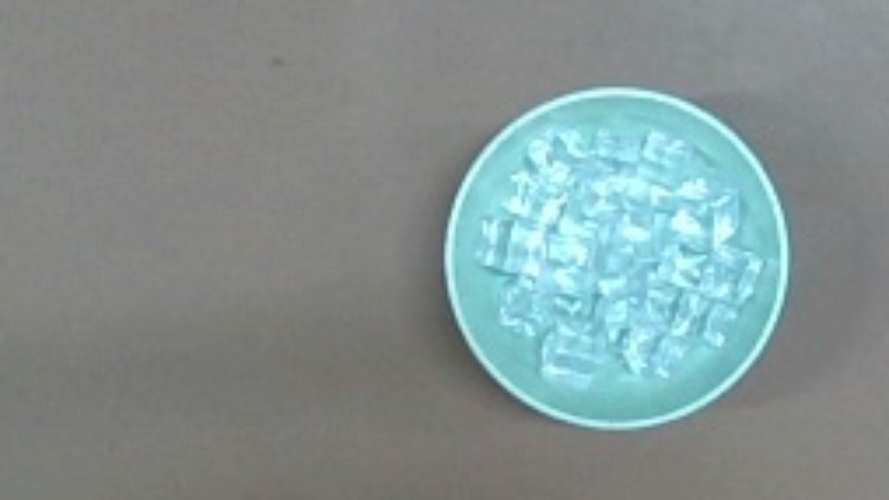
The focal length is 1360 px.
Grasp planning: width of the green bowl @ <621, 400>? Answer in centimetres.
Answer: 13.5
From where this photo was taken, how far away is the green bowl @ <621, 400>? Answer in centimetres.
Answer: 55.9
